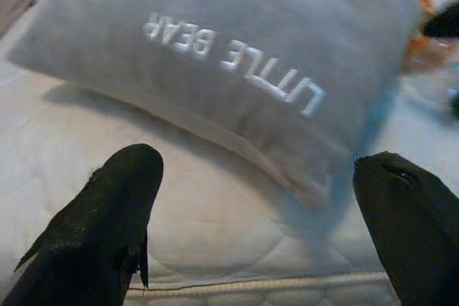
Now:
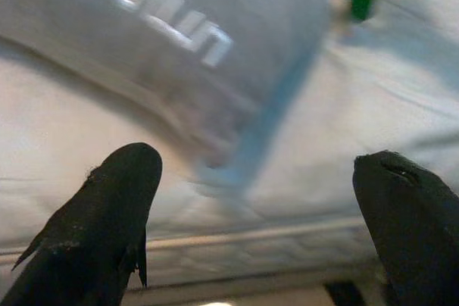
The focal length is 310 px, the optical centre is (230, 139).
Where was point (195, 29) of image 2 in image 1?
[292, 85]
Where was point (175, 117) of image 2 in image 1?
[271, 162]
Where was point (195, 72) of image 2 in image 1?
[292, 121]
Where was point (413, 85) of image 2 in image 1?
out of view
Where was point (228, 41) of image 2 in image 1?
[323, 93]
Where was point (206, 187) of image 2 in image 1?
[291, 229]
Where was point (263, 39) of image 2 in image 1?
[352, 88]
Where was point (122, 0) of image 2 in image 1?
[225, 63]
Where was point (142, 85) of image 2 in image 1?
[239, 134]
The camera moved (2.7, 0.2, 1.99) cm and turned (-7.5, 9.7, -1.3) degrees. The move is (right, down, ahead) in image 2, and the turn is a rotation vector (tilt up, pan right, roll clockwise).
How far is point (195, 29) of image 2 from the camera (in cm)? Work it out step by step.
In image 1: (292, 85)
Lens distortion: small
Without the rotation = (292, 85) rotated by (7.5, -9.7, 1.3) degrees = (241, 44)
Shift in x = 241 − 195 = 46 px
Pixels from centre = 241 − 230 = 11 px
Depth = (focal length × move right − pixels from centre × move ahead) / shift = (310 × 2.7 − 11 × 1.99) / 46 = (837 − 21.89) / 46 = 815.11 / 46 = 17.7 cm
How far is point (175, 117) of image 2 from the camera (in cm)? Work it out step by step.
In image 1: (271, 162)
Lens distortion: small
Without the rotation = (271, 162) rotated by (7.5, -9.7, 1.3) degrees = (218, 122)
Shift in x = 218 − 175 = 43 px
Pixels from centre = 218 − 230 = -12 px
Depth = (focal length × move right − pixels from centre × move ahead) / shift = (310 × 2.7 − (-12) × 1.99) / 43 = (837 − (-23.88)) / 43 = 860.88 / 43 = 20.0 cm
